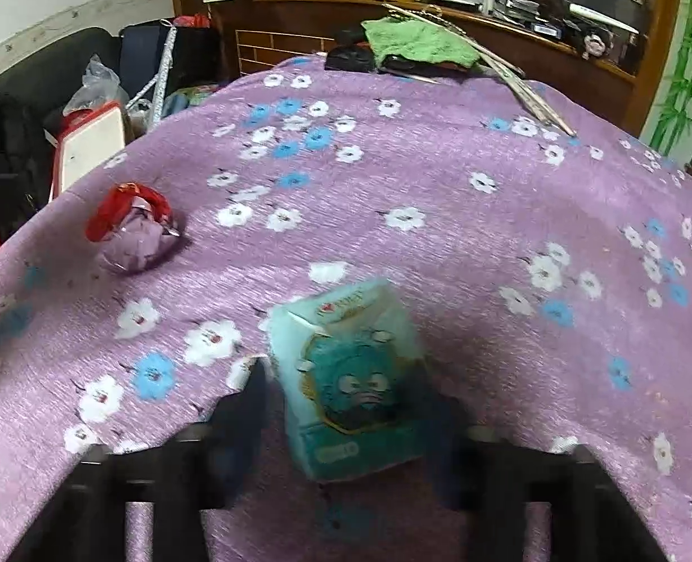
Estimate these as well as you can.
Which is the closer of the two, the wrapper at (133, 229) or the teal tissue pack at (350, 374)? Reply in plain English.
The teal tissue pack is the nearer one.
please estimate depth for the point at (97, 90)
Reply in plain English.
It's 70.7 cm away.
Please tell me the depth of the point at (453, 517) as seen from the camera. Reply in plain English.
I'd say 10.3 cm.
